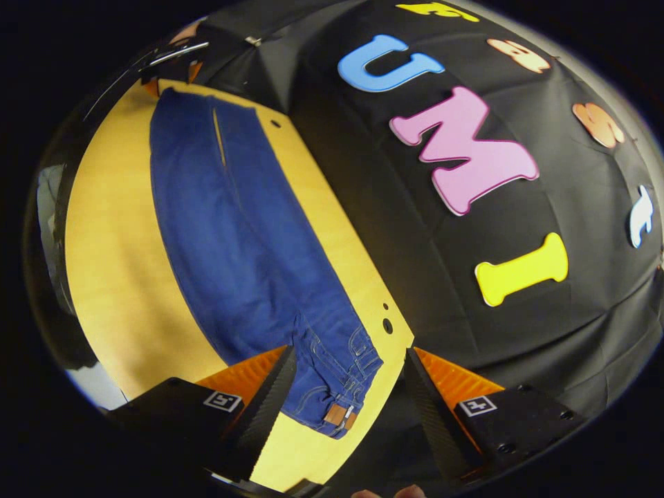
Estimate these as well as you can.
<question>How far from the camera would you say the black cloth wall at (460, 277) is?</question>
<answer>54.2 cm</answer>
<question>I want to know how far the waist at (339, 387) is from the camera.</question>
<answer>28.3 cm</answer>
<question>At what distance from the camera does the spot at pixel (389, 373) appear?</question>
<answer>44.0 cm</answer>
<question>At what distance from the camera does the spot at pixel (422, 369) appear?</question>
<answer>9.8 cm</answer>
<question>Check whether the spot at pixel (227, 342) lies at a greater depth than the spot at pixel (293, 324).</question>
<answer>nope</answer>
